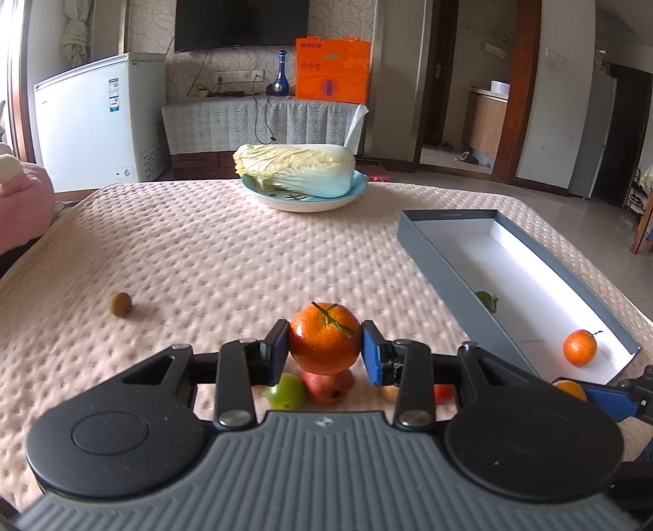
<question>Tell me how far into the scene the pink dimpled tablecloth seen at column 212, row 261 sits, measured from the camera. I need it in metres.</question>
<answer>0.332 metres.</answer>
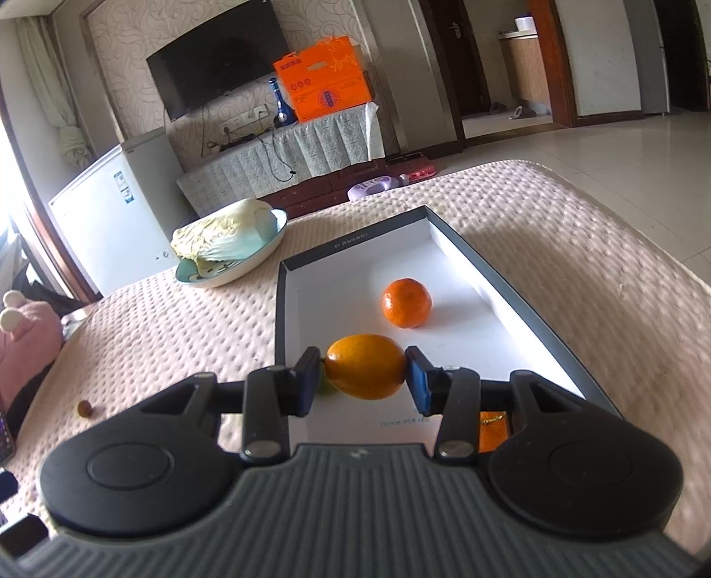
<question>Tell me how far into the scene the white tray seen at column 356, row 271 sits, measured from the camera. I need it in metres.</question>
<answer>0.360 metres.</answer>
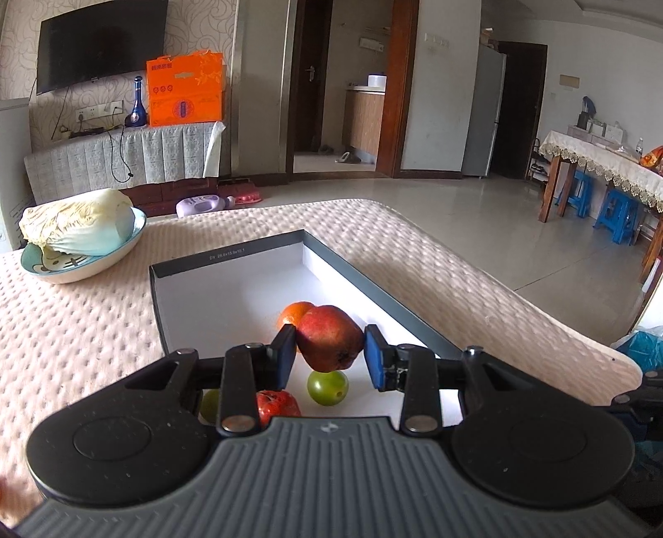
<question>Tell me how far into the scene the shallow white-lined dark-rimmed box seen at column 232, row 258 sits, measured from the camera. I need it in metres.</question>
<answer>0.308 metres.</answer>
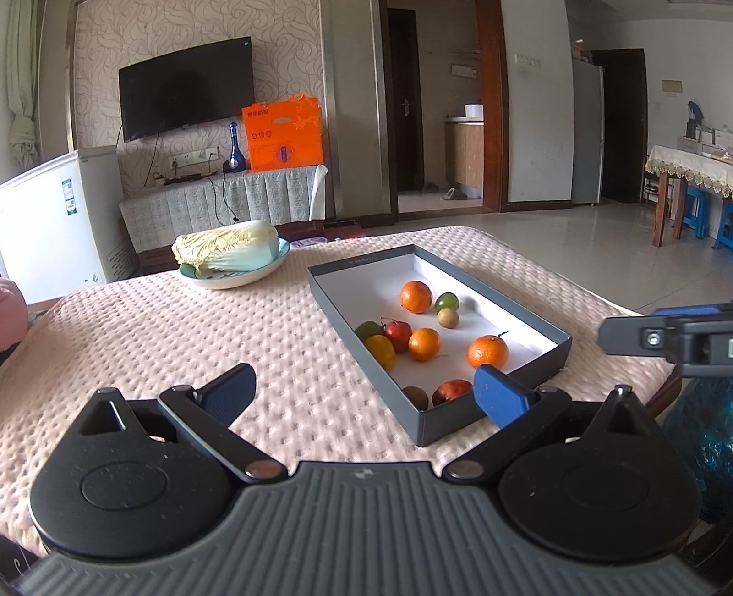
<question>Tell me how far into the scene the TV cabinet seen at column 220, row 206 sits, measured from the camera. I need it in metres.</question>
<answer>1.743 metres.</answer>
